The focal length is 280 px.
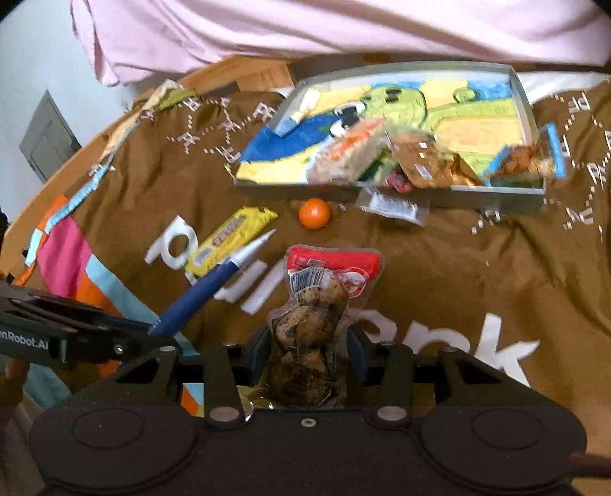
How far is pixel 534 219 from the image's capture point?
18.3 centimetres

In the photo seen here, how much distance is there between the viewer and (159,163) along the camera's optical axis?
0.371m

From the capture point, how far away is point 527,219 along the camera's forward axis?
187 mm

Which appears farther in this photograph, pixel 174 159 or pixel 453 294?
pixel 174 159

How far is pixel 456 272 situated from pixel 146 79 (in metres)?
0.782

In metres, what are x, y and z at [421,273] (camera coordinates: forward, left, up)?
(0.220, -0.091, -0.008)

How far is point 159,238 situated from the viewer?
0.299 m

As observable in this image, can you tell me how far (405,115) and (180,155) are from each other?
1.105ft

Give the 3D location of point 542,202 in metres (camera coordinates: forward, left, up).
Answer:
(0.175, -0.194, 0.051)

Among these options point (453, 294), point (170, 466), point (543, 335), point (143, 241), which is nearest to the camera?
point (170, 466)

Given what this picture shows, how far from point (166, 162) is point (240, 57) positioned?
0.875 ft

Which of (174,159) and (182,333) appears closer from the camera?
(182,333)

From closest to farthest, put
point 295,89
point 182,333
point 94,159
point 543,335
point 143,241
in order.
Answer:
point 543,335 → point 182,333 → point 143,241 → point 295,89 → point 94,159

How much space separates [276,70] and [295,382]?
0.534m

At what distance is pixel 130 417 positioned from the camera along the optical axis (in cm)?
4.6

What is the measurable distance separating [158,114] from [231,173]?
0.647 ft

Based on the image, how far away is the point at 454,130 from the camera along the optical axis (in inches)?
10.98

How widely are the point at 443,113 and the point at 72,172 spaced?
0.679 metres

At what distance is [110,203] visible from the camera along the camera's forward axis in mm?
332

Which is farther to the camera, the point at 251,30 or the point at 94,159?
the point at 94,159

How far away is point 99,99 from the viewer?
64.9cm

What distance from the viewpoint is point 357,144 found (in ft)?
0.819

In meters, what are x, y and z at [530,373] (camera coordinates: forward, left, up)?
(0.120, -0.129, -0.064)
